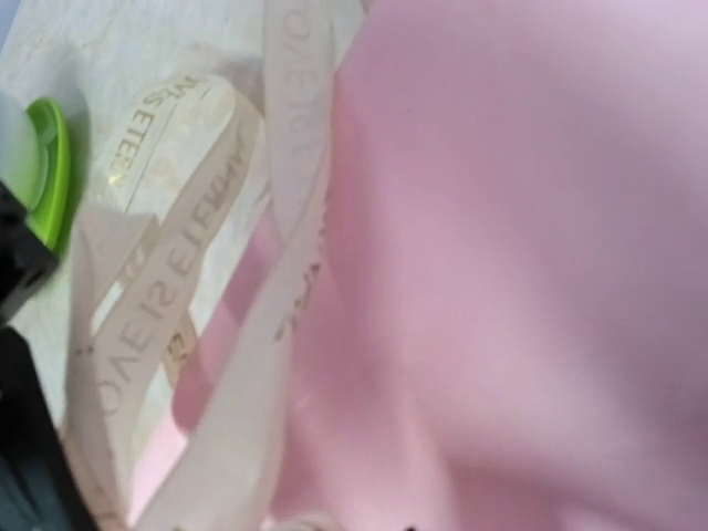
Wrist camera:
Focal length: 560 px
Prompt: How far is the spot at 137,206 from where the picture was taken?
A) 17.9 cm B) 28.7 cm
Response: B)

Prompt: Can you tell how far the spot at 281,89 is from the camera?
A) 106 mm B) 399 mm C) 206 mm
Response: C)

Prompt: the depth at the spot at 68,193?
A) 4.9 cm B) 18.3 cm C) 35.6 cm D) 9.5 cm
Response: C)

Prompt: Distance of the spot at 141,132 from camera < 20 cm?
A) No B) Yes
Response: A)

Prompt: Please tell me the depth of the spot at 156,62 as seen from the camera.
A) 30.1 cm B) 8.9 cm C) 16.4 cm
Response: A)

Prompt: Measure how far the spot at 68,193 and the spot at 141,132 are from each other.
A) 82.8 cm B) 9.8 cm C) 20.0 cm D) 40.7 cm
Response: B)

